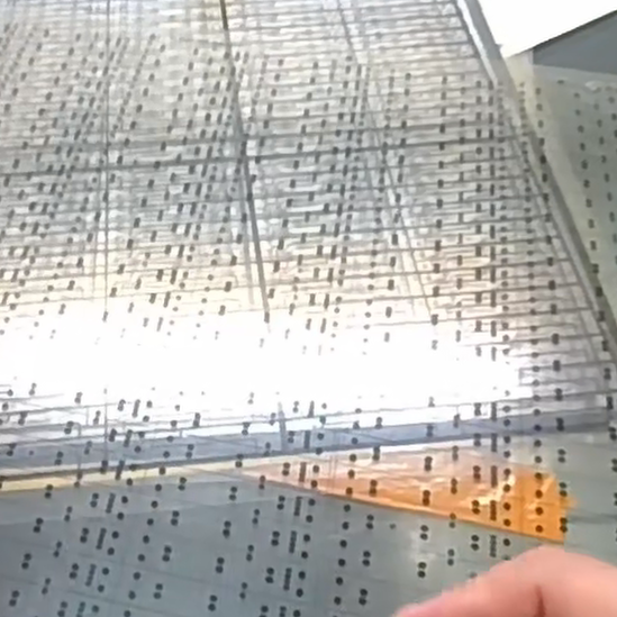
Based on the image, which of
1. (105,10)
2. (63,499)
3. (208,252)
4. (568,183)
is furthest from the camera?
(105,10)

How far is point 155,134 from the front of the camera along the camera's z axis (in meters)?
0.347

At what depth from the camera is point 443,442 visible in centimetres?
28.0

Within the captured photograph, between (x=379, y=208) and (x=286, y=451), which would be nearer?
(x=286, y=451)

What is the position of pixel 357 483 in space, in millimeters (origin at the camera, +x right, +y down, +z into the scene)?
(15, 57, 271)

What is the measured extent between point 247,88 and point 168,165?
62mm

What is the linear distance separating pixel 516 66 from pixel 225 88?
0.470ft

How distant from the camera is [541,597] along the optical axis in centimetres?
21.4

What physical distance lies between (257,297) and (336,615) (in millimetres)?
113

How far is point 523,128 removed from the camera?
1.197 feet

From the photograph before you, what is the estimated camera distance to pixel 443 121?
0.364m

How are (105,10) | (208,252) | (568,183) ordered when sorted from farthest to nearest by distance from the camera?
(105,10)
(568,183)
(208,252)

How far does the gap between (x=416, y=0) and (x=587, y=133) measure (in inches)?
4.70

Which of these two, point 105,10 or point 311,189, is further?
point 105,10

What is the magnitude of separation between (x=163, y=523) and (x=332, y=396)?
7.2 cm

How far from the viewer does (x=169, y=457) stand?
0.269 meters

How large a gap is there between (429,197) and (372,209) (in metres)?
0.026

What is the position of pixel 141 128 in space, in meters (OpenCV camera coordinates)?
(-0.077, -0.083, 0.349)

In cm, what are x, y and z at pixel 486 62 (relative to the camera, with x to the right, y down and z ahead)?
(8.6, -12.1, 38.9)

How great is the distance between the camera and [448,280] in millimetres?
315

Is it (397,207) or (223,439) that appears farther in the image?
(397,207)

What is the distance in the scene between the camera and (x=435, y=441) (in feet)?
0.919

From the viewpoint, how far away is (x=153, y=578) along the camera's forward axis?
0.252m
